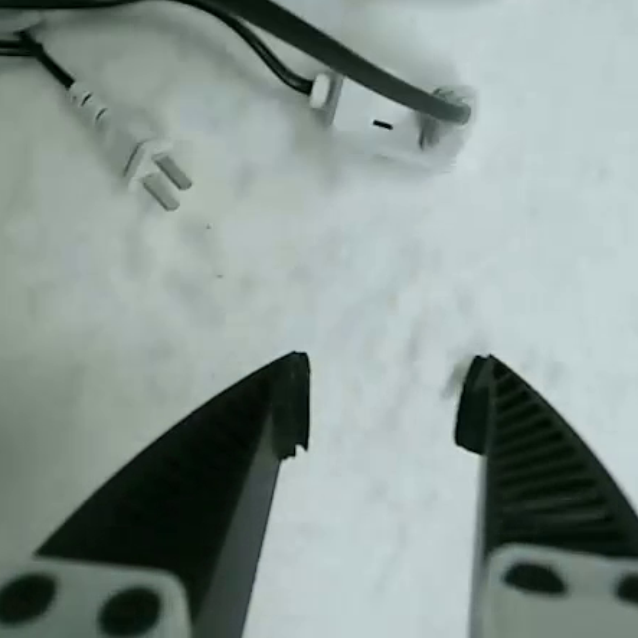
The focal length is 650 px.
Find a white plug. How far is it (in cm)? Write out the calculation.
Location: (141, 159)
Edges: (80, 116), (185, 190)
Size in pixels = sqrt((185 - 80)**2 + (190 - 116)**2) = 128 px
Physical size ~ 4.5 cm
Distance from the camera = focal length * physical size / size in pixels = 650 * 4.5 / 128 = 22.9 cm
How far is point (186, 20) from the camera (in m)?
0.229
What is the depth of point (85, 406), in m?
0.255
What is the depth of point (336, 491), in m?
0.260
